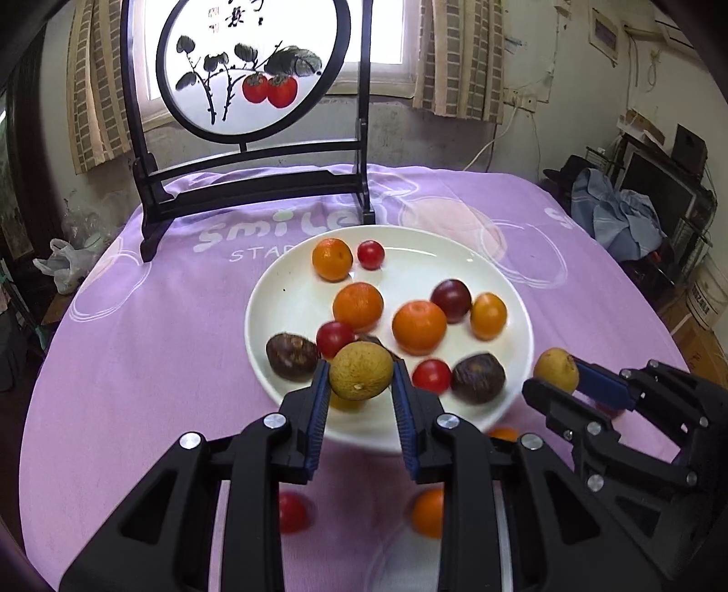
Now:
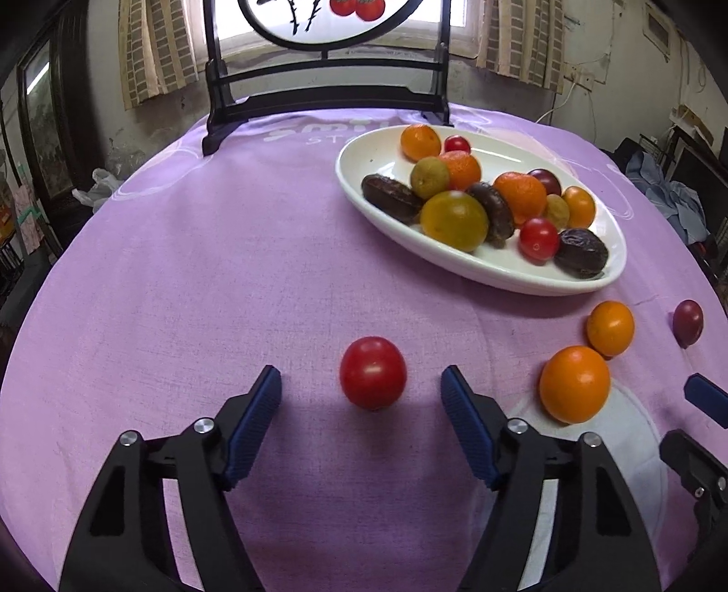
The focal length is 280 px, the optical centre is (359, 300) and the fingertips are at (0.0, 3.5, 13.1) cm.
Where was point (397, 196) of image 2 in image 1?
[293, 368]
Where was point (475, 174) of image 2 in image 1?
[375, 312]
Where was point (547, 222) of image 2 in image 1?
[439, 364]
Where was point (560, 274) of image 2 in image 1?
[456, 403]
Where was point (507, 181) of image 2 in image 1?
[405, 320]
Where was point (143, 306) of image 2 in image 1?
[124, 448]
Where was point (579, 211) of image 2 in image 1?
[487, 324]
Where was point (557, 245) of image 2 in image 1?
[450, 382]
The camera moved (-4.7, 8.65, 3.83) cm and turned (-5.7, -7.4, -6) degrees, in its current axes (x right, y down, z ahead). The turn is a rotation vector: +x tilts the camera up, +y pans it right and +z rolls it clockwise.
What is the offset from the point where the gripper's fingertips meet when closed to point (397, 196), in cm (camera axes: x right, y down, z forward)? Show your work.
Same point in image 1: (293, 368)
Lens distortion: small
Without the rotation = (293, 368) rotated by (5.7, 7.4, 6) degrees = (326, 333)
Shift in y = 333 - 196 = 137 px
Pixels from centre = 333 - 300 = 33 px
Depth = (focal length · move down - pixels from centre · move ahead) / shift = (280 · 8.65 - 33 · 3.83) / 137 = (2422 - 126.39) / 137 = 2295.61 / 137 = 16.8 cm
Right of the camera ≈ 2.4 cm
Down from the camera ≈ -6.5 cm
Offset = (right, down, depth) - fingertips = (2.4, -6.5, 16.8) - (0.0, 3.5, 13.1) = (2.4, -10.0, 3.7) cm
Between the fingers? no
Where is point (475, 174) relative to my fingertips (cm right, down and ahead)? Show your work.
Same point in image 1: (375, 312)
Lens distortion: too large to triangulate
Estimated depth ≈ 19.2 cm
Right of the camera ≈ 9.2 cm
Down from the camera ≈ -10.0 cm
Offset = (right, down, depth) - fingertips = (9.2, -10.0, 19.2) - (0.0, 3.5, 13.1) = (9.2, -13.5, 6.1) cm
Between the fingers? no
